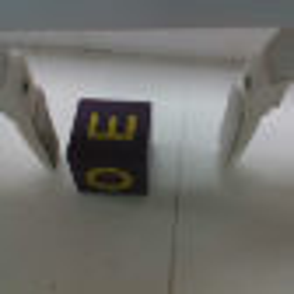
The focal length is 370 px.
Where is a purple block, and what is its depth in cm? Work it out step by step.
Position in the image: (110, 148)
Endpoints: (105, 189), (111, 101)
Apparent size = √((111 − 105)² + (189 − 101)²) = 88 px
Actual size ≈ 4.0 cm
Depth = focal length × actual size ÷ apparent size = 370 × 4.0 ÷ 88 = 16.8 cm
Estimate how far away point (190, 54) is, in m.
0.24
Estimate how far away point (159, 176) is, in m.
0.19
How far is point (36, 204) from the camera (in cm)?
18.0
